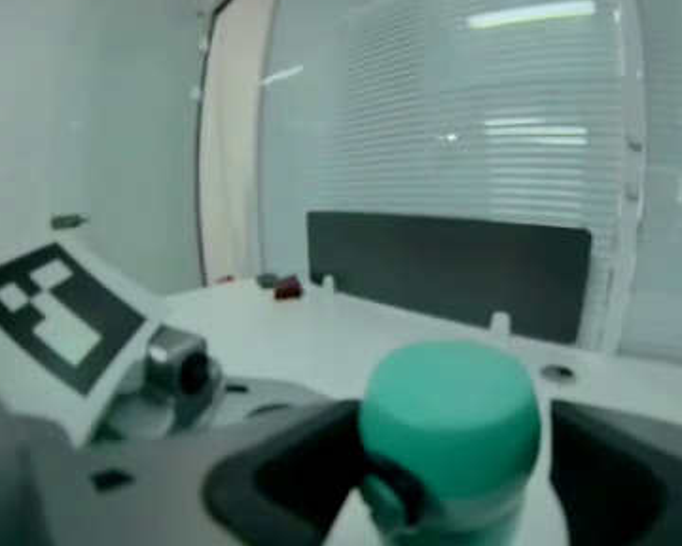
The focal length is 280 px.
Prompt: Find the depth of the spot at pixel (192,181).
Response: ~191.2cm.

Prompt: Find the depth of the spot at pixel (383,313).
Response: ~72.1cm.

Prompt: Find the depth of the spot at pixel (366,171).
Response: ~78.0cm.

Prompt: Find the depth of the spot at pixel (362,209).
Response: ~81.1cm.

